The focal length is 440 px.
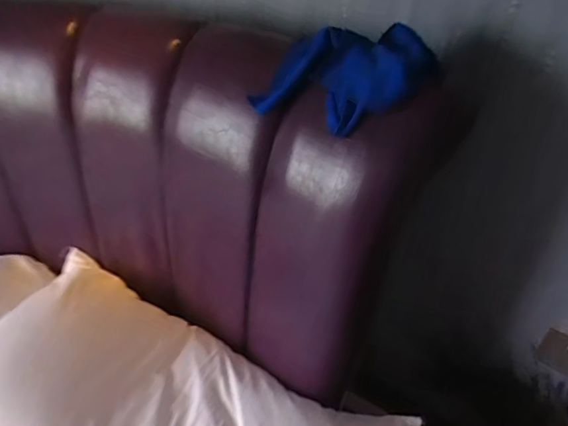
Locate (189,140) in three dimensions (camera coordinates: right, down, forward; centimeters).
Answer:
(-14.2, -10.9, 66.0)

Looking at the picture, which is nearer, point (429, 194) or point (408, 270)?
point (429, 194)

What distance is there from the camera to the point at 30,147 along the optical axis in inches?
32.21

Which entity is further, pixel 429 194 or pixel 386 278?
pixel 386 278

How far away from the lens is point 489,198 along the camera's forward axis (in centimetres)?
77.5

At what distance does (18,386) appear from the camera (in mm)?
652

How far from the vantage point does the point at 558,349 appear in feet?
2.700

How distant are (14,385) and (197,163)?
1.399ft

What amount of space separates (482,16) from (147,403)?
0.807m

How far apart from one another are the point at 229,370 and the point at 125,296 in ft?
0.916

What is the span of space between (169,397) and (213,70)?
556 mm

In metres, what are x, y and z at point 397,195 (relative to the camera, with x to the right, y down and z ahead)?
(0.200, -0.031, 0.776)

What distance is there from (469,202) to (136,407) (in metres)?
0.659

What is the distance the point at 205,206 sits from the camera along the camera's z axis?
2.440 feet

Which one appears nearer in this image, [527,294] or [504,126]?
[504,126]

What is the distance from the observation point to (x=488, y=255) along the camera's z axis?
0.842 m

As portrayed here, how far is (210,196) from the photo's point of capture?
0.725 metres

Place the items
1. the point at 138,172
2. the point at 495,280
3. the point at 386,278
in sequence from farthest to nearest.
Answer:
the point at 386,278
the point at 495,280
the point at 138,172

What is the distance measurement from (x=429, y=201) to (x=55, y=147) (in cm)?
68.8

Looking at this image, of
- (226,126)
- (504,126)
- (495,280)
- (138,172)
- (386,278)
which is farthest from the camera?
(386,278)

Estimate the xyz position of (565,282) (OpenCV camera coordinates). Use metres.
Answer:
(0.492, 0.122, 0.771)

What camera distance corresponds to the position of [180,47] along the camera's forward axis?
0.677 m

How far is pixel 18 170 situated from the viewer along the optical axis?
857 mm
